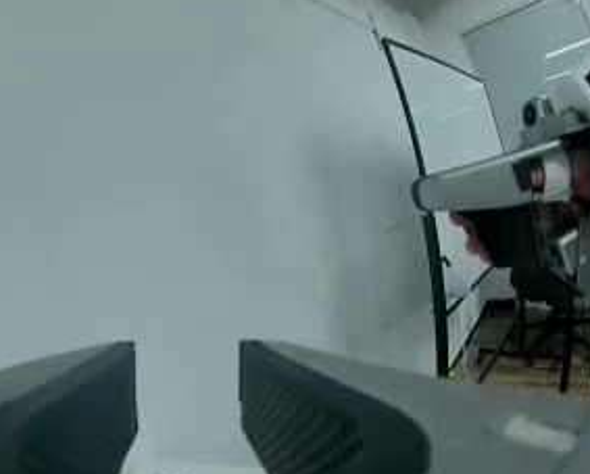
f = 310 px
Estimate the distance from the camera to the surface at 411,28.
91.3 inches.
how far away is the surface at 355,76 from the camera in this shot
54.2 inches.
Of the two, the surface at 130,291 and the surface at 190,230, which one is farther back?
The surface at 190,230.
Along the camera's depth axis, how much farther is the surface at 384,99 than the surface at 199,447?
35.0 inches.
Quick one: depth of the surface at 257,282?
33.1 inches.
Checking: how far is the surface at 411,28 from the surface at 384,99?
52.3 inches.
